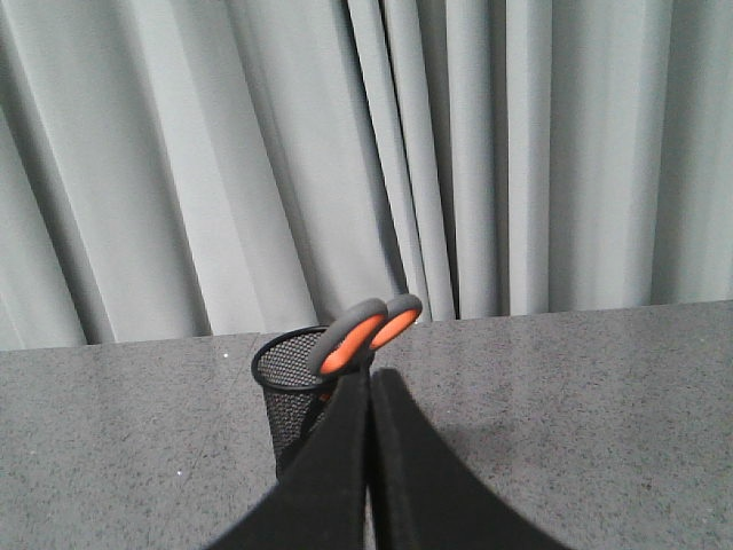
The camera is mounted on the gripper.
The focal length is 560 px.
Report the point-to-point distance between the spot at (671,191) and the spot at (678,374). In centimetres, please. Answer in JSON.
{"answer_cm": 22.4}
State how much farther from the camera the spot at (70,36) is than the spot at (462,500). In centimetres, please. Answer in JSON.
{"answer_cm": 51.0}
Which object has the greater depth, the spot at (75,458) or the spot at (328,86)? Answer in JSON.
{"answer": "spot at (328,86)"}
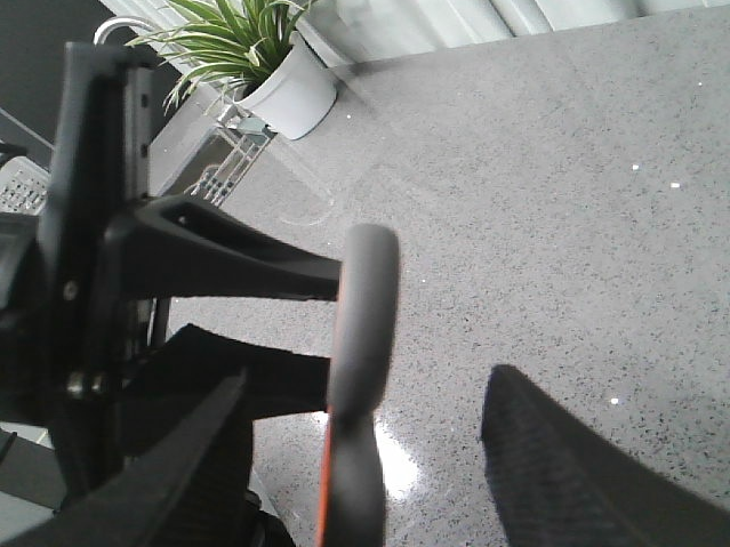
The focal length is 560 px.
Report the point-to-point distance between the spot at (690,111) and the spot at (706,345). In centimetres, please. Answer in JSON.
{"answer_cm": 23.4}
State how much farther from the camera the spot at (231,177) is than the spot at (706,345). In centimetres, please. Answer in JSON.
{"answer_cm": 94.9}
Which object has the greater depth, the spot at (395,182) or the spot at (93,465)? Answer in JSON.
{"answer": "spot at (395,182)"}
